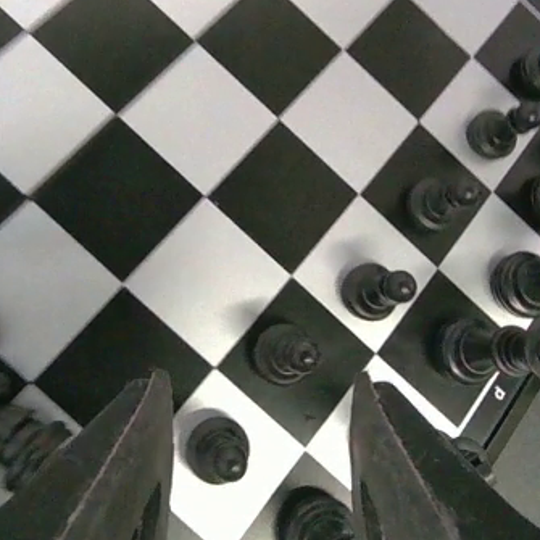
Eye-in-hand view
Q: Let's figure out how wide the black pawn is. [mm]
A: 17
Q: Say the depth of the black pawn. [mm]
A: 147
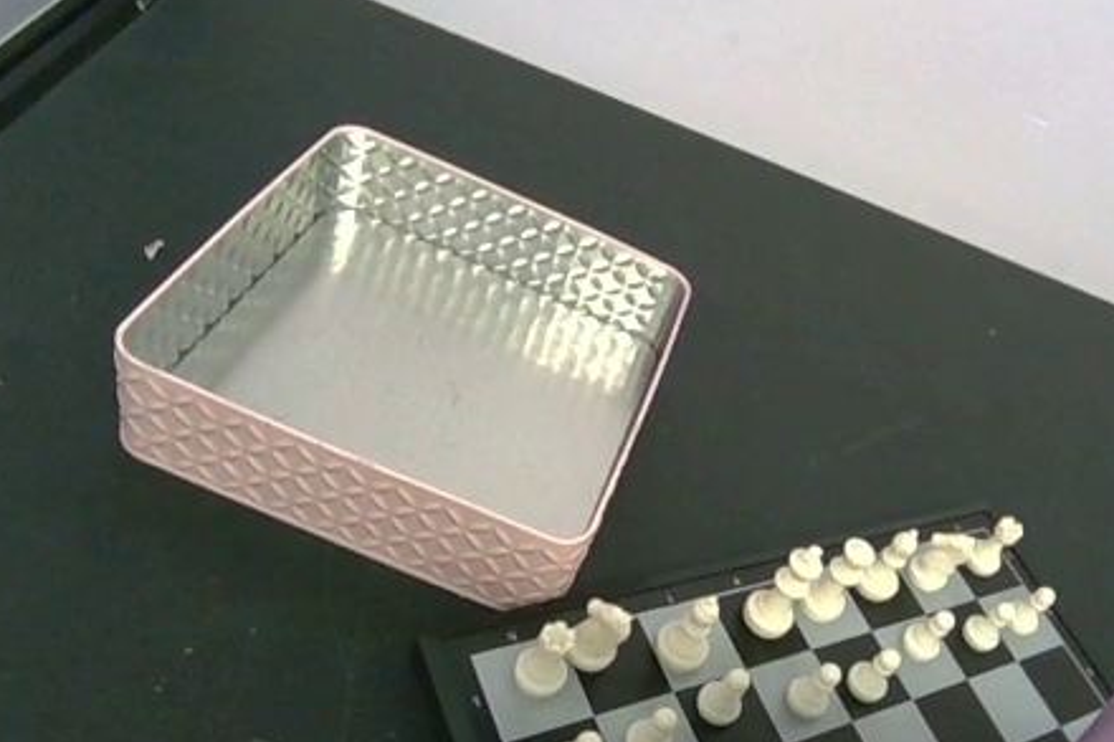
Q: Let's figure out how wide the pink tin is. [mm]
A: 184
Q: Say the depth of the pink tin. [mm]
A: 417
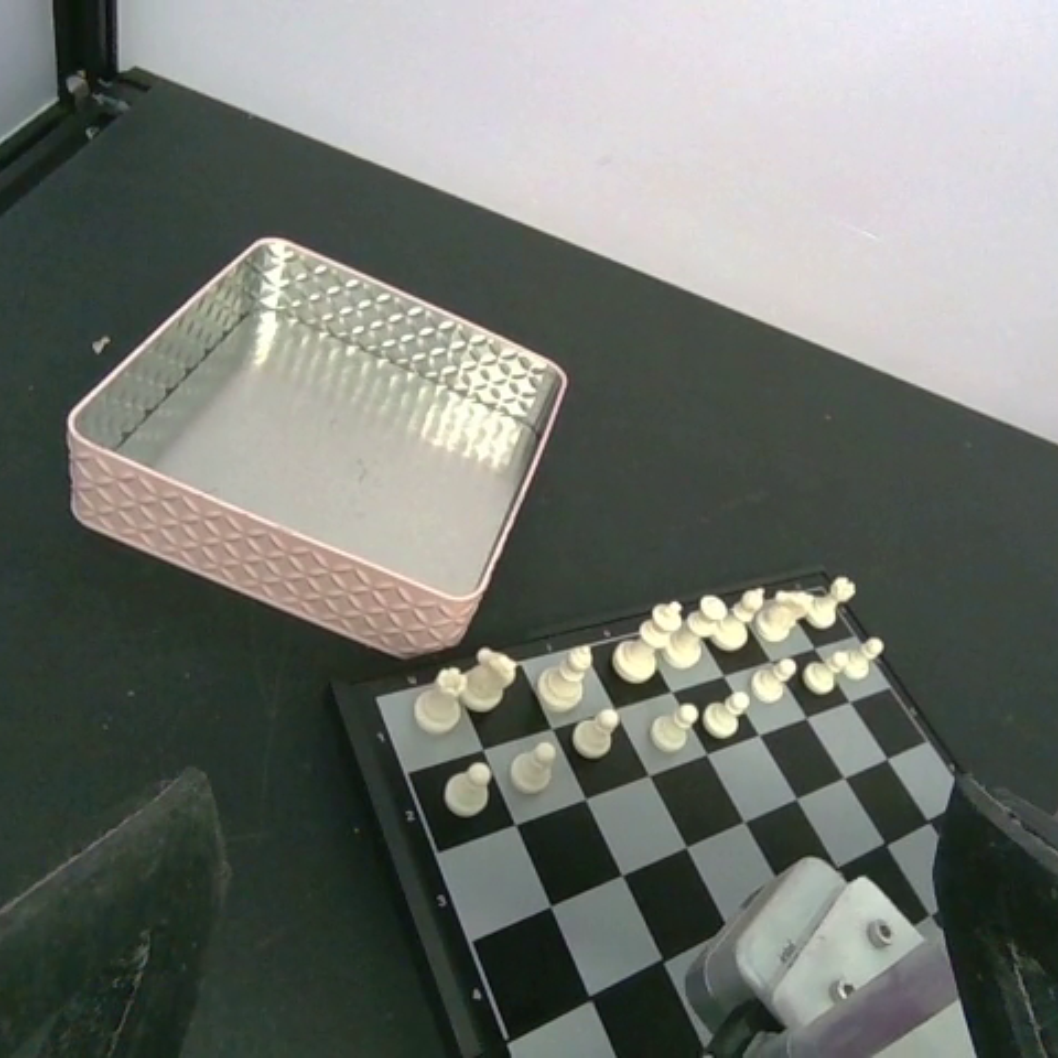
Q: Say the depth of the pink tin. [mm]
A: 333
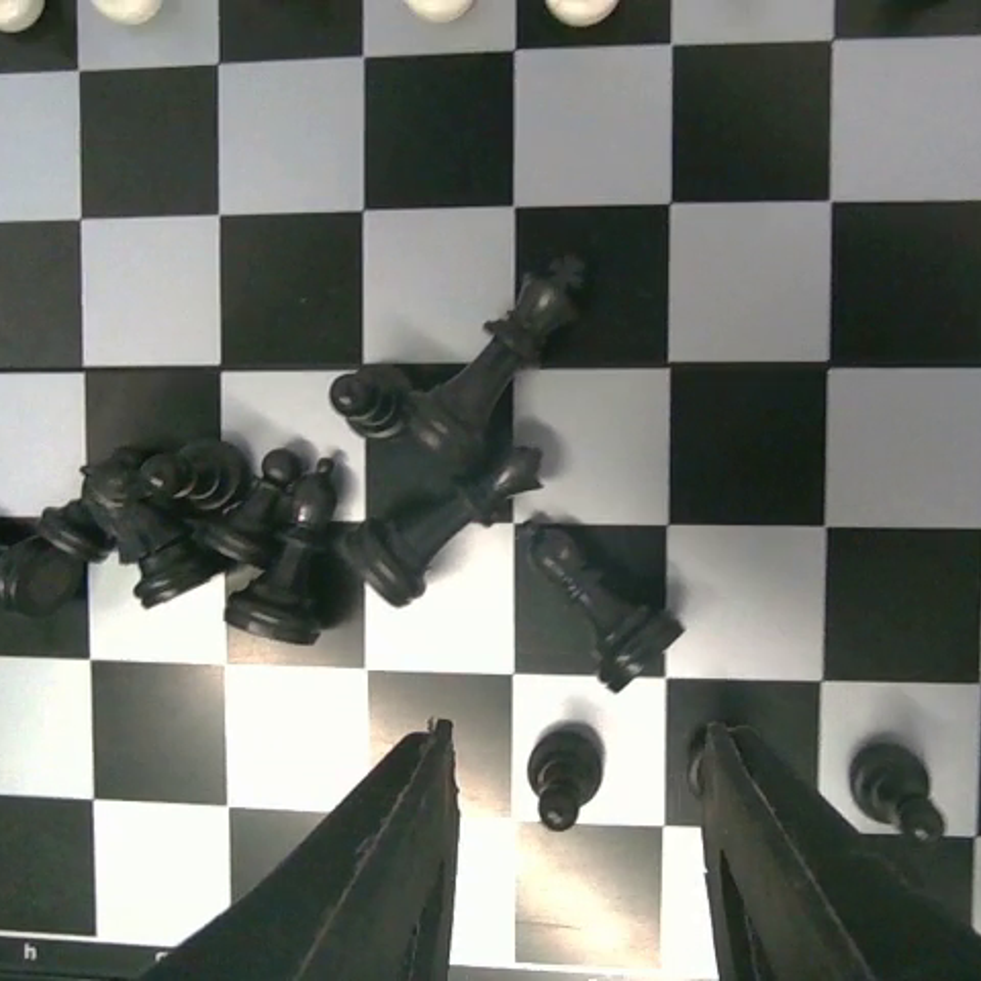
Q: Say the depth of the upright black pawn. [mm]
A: 156
